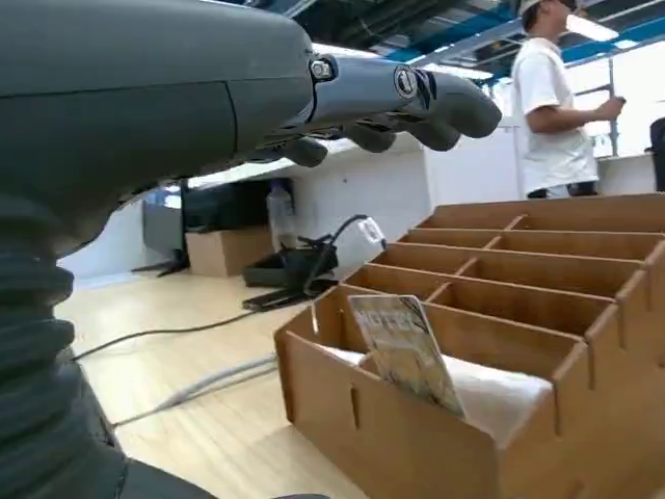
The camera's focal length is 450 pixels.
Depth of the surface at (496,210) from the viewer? 300 mm
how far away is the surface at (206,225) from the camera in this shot 1448 mm
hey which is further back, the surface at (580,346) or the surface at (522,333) the surface at (522,333)
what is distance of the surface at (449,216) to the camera 343 mm
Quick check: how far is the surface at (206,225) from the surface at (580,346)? 1383 mm
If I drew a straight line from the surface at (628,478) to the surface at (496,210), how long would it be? 178 mm
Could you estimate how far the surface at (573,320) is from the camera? 188 mm
